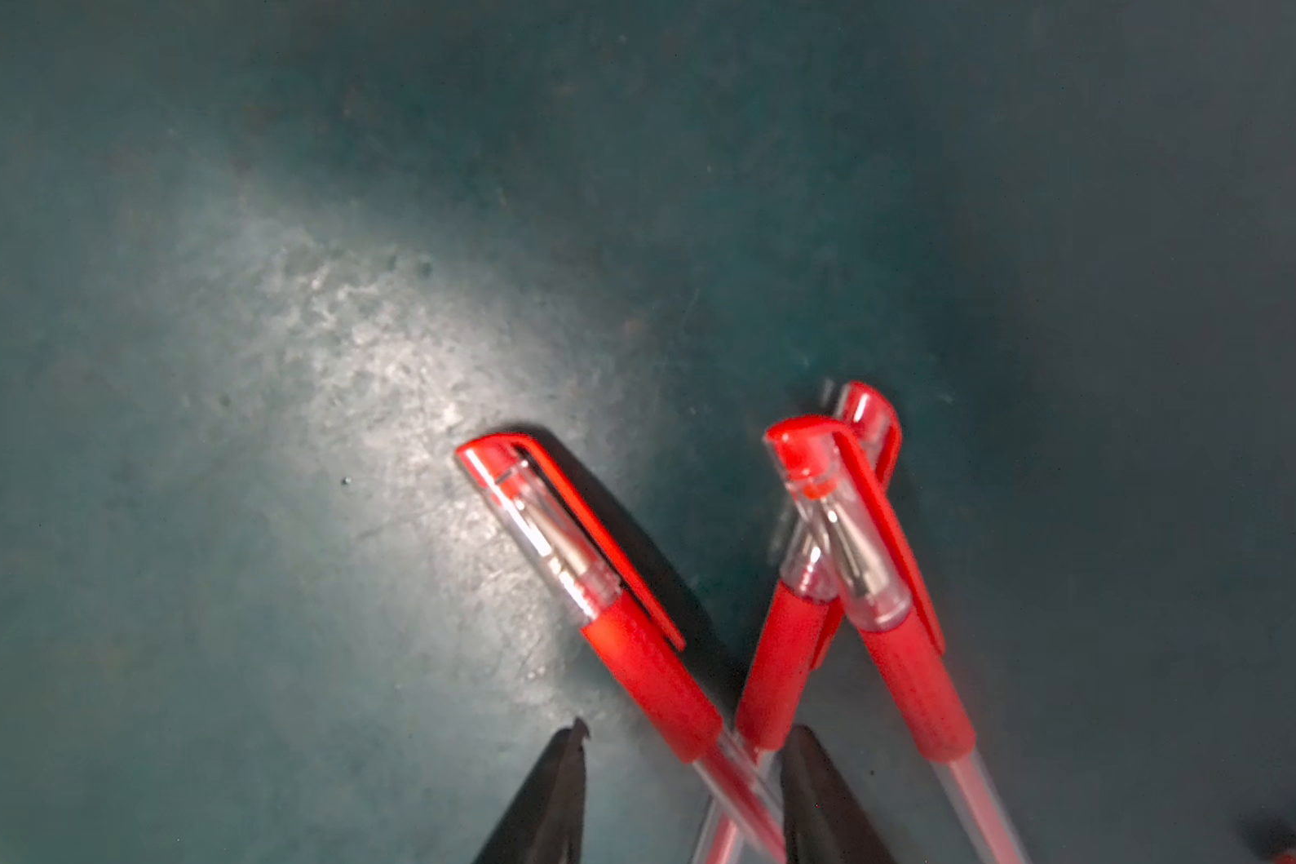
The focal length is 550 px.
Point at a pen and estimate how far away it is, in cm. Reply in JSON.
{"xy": [543, 512], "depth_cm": 10.1}
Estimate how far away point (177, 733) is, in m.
0.11
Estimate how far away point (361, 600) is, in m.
0.11
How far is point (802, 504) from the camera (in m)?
0.10
